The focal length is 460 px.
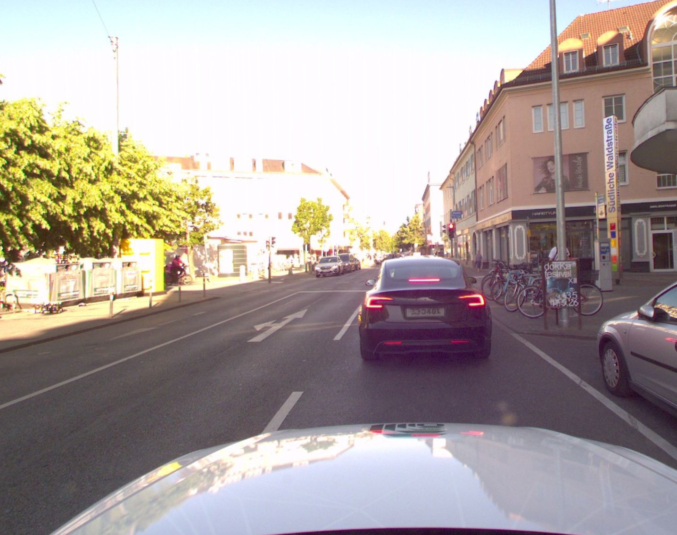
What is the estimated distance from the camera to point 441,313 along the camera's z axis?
574 cm

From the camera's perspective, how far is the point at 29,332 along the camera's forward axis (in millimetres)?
11934

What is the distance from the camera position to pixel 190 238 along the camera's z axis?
1432 inches

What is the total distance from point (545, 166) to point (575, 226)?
3.87 metres

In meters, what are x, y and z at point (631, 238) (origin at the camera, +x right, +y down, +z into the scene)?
(16.24, -1.54, 23.21)

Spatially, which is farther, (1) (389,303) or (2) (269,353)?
(2) (269,353)

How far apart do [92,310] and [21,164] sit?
16.1 ft

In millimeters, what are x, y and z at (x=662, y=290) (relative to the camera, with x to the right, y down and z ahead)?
(2900, 207, 3729)

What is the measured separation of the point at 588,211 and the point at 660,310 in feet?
76.9

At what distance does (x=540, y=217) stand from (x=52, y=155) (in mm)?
22828

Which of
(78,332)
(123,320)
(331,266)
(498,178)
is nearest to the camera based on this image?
(78,332)

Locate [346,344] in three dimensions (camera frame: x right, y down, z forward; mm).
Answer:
(196, 1266, 7757)

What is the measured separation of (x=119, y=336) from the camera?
1066 centimetres

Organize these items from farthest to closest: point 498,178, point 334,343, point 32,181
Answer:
point 498,178 → point 32,181 → point 334,343

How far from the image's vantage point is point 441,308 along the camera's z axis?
5.73 m

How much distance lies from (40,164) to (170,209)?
8.34 meters

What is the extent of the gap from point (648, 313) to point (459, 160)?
4472 cm

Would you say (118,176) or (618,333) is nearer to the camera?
(618,333)

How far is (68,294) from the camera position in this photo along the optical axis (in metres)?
16.3

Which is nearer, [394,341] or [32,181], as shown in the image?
[394,341]

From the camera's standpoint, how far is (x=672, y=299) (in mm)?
3589

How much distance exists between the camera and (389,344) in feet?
19.0

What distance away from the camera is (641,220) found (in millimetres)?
22639
